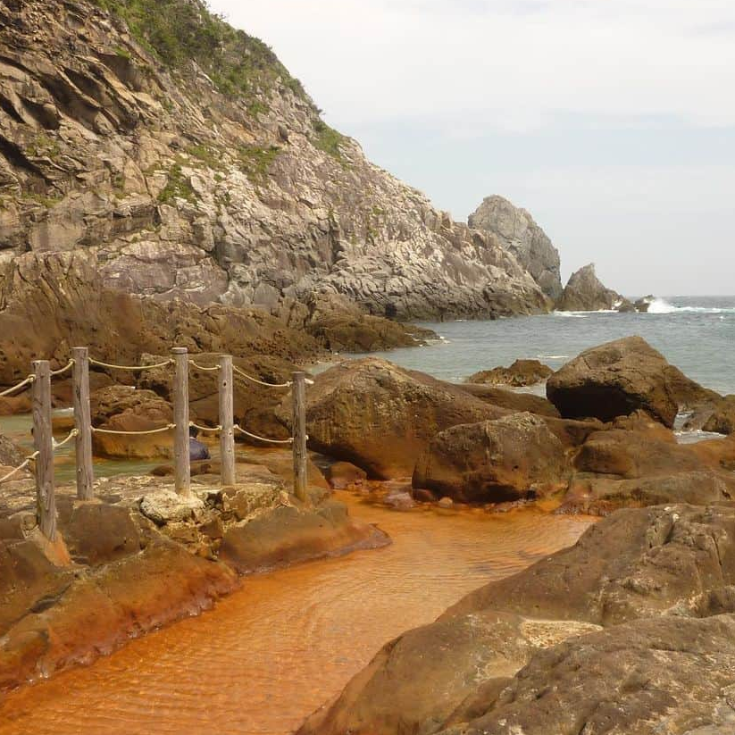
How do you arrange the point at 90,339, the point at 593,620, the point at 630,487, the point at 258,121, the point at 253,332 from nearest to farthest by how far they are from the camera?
the point at 593,620 < the point at 630,487 < the point at 90,339 < the point at 253,332 < the point at 258,121

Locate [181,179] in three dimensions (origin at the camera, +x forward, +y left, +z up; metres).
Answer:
(45.62, 10.75, 10.85)

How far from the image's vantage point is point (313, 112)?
217 feet

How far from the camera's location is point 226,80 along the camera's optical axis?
58.5 m

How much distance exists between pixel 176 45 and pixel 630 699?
5923 cm

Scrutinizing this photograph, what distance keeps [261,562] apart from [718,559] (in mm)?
4801

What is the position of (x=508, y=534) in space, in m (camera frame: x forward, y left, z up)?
(10.03, -1.80, -2.13)

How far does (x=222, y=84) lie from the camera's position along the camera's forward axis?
5798 centimetres

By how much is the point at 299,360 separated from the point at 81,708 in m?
26.1

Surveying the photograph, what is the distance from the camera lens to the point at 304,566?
8608 mm

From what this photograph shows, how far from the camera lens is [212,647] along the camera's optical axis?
6.55m

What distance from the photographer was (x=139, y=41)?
51.5 meters

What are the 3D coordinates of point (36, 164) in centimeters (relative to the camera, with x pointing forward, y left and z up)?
(4054, 1704, 1042)

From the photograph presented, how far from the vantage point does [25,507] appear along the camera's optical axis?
724 cm

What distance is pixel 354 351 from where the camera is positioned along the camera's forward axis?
38.0 meters

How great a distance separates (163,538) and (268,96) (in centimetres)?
5844

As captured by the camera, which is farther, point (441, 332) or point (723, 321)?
point (723, 321)

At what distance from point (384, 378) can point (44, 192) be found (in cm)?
3349

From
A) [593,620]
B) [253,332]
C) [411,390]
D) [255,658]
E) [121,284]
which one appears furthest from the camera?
[121,284]

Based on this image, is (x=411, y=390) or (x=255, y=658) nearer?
(x=255, y=658)

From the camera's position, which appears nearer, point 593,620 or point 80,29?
point 593,620

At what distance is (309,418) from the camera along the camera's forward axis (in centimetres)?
1290

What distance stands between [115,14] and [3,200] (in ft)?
56.5
